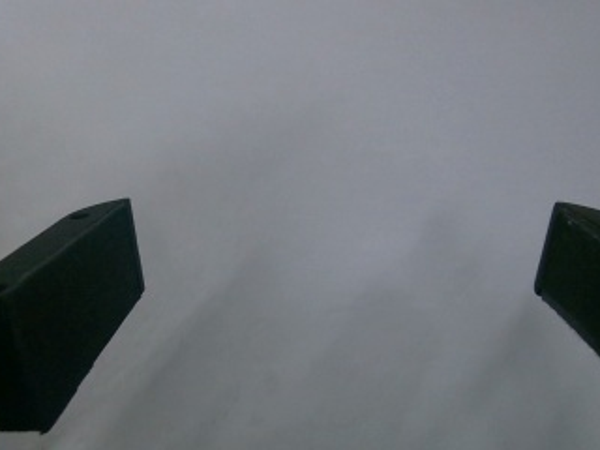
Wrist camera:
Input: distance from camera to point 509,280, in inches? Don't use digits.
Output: five inches
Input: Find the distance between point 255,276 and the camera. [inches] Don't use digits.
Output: five inches
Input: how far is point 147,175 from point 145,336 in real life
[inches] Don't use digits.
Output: two inches
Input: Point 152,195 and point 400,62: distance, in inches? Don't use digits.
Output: five inches
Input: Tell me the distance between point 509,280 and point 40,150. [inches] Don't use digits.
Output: seven inches
